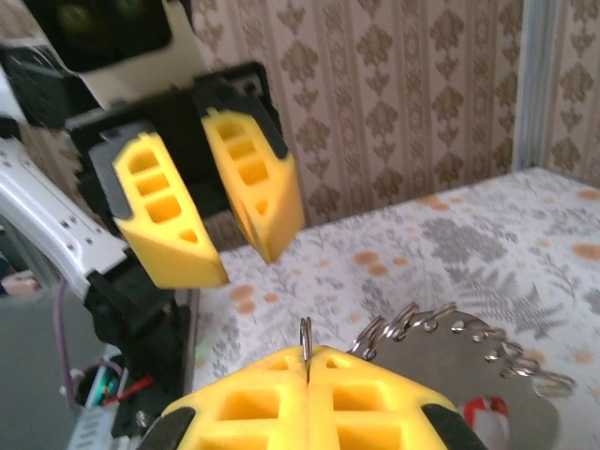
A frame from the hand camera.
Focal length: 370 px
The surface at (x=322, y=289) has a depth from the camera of 53.7 cm.
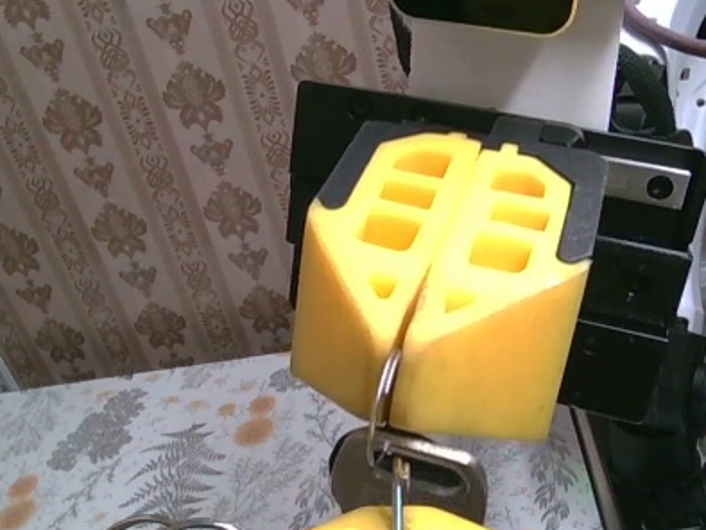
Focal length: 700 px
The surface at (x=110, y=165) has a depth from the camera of 79.5 cm.
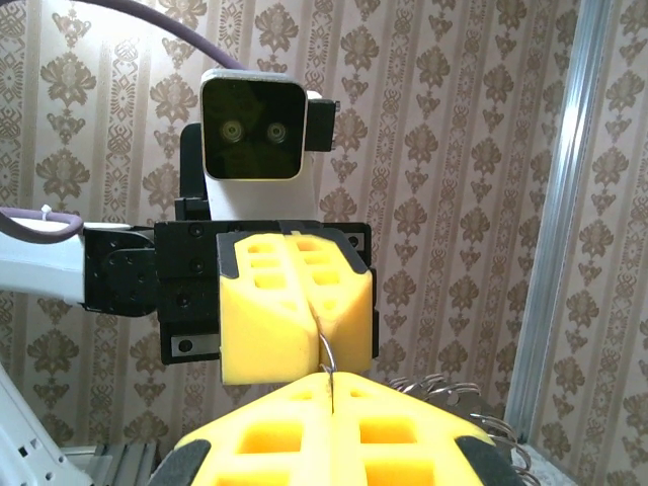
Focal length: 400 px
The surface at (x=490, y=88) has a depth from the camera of 74.0 cm.
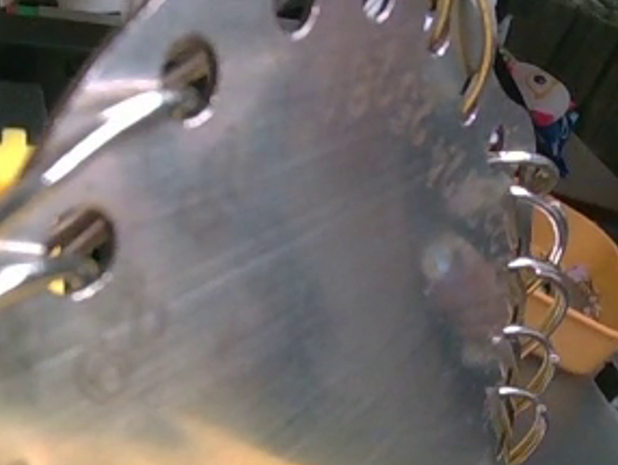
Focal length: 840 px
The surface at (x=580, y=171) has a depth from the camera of 143.5 cm.
